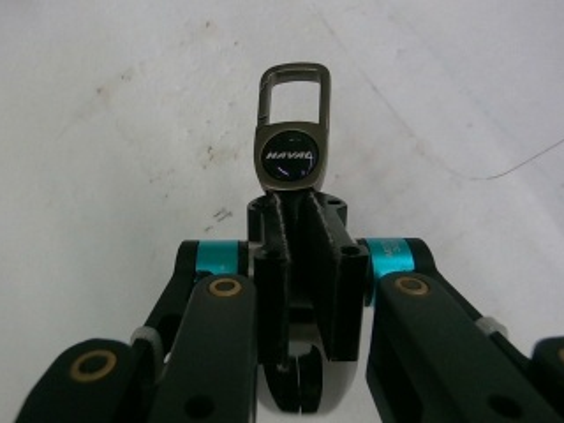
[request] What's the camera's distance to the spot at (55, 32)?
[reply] 8.3in
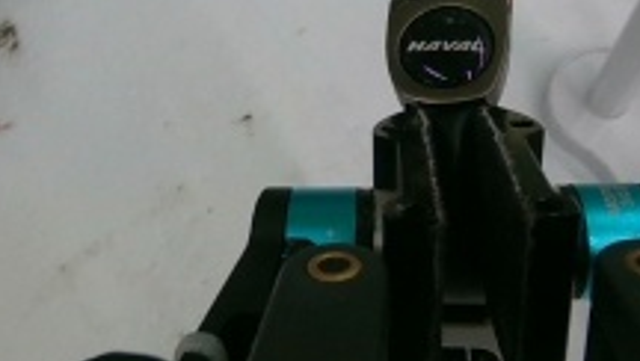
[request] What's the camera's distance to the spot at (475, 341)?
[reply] 3.9in
